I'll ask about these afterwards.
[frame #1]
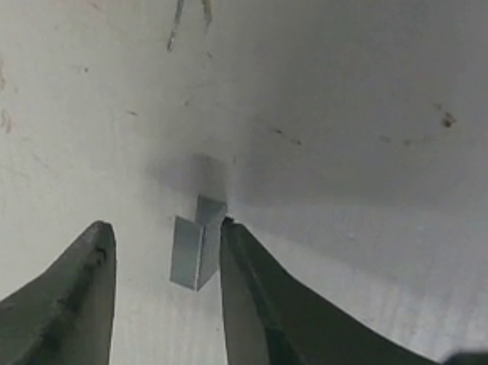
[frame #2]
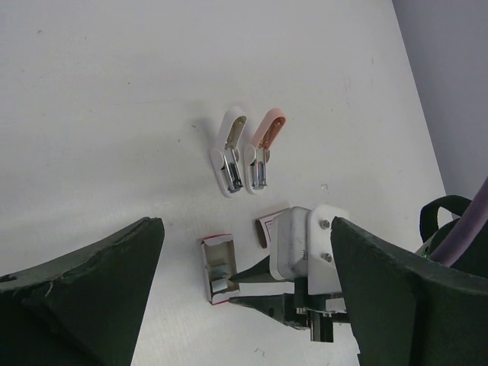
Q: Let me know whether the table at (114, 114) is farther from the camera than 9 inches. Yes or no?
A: yes
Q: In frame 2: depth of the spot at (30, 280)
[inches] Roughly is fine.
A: It's 3 inches away.
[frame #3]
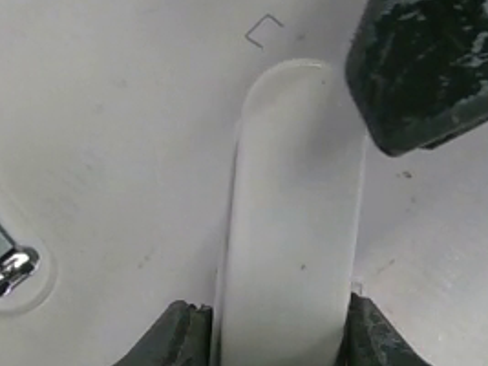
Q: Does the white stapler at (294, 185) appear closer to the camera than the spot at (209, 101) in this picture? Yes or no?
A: yes
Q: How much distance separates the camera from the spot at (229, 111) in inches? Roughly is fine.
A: Close to 10 inches.
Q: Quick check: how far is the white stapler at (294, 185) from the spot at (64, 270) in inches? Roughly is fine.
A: That's roughly 5 inches.
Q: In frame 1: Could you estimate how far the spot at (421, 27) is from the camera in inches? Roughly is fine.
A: Estimated at 5 inches.
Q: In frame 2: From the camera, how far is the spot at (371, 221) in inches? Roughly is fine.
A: The spot at (371, 221) sits about 21 inches away.
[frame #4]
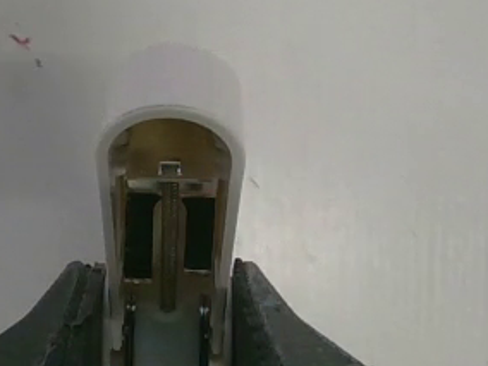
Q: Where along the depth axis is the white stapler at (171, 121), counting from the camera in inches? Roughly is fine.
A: About 4 inches.
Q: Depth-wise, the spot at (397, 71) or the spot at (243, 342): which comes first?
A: The spot at (243, 342) is in front.
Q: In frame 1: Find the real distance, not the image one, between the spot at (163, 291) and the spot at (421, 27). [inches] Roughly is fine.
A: Close to 4 inches.
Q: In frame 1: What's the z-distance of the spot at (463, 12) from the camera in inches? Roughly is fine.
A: 5 inches from the camera.
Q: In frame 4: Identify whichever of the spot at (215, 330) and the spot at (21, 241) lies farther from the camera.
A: The spot at (21, 241), by depth.
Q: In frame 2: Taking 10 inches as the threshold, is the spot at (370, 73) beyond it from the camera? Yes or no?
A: yes
